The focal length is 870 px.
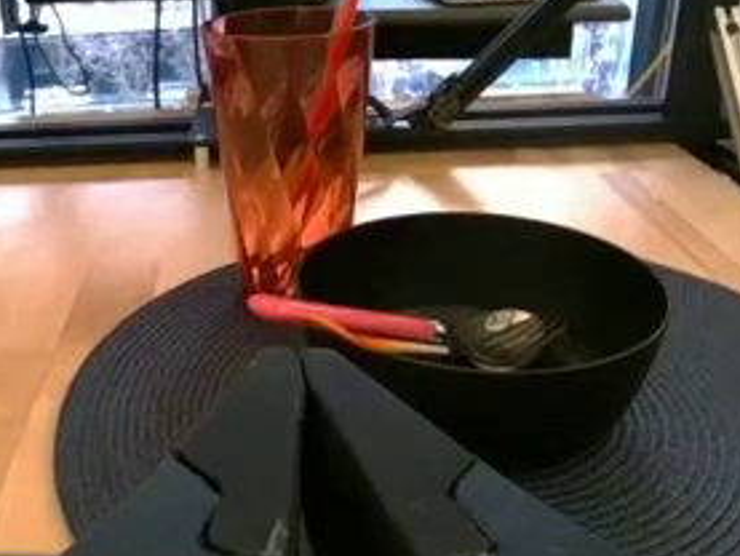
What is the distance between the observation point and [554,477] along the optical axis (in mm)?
376

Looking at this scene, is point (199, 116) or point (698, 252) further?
point (199, 116)

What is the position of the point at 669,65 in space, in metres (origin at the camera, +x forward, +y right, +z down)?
(0.808, 0.256, -0.187)

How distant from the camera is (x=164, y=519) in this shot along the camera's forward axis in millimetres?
64

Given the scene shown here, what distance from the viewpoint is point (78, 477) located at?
0.36 m

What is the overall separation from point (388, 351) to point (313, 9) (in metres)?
0.22

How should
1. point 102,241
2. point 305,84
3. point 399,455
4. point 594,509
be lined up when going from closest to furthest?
point 399,455
point 594,509
point 305,84
point 102,241

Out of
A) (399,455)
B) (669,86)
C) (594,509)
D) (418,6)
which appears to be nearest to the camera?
(399,455)

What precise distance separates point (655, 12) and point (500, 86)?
155 millimetres

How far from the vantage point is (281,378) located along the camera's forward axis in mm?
94

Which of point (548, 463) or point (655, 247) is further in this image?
point (655, 247)

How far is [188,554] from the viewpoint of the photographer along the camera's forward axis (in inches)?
2.33

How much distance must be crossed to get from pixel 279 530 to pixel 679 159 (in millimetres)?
769

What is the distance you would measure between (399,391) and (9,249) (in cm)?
34.6

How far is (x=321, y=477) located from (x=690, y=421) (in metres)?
0.36

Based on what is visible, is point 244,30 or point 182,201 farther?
point 182,201

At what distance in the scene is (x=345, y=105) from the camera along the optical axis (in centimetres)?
45.4

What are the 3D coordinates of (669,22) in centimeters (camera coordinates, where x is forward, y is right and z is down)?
(81.1, 25.8, -22.6)

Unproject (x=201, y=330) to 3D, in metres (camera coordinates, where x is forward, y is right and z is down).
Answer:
(0.474, -0.094, 0.029)

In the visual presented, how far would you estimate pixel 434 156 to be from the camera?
777 mm

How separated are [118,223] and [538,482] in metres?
0.37

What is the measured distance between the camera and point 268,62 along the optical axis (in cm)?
42.8

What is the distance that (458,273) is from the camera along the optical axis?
48.4 centimetres
